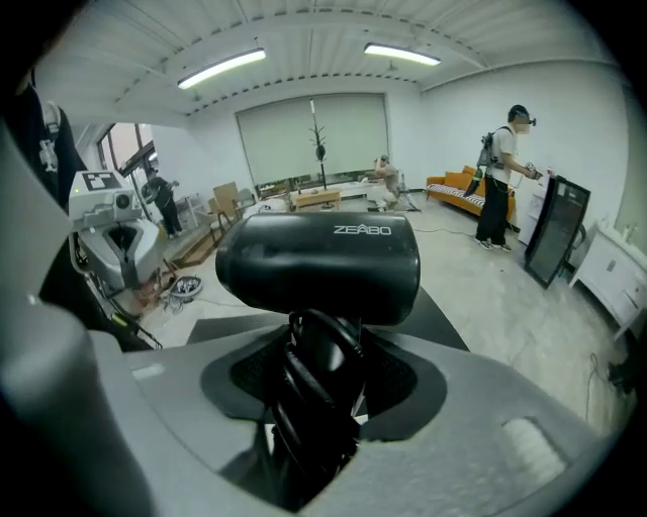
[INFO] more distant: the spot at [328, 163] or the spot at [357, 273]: the spot at [328, 163]
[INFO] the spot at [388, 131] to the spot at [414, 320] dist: 4.3 m
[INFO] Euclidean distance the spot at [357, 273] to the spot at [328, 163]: 4.0 m
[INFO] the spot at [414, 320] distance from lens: 0.2 m
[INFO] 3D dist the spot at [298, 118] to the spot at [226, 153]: 1.9 m
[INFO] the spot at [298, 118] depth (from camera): 2.7 m
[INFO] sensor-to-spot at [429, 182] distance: 2.8 m
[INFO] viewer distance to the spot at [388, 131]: 2.9 m
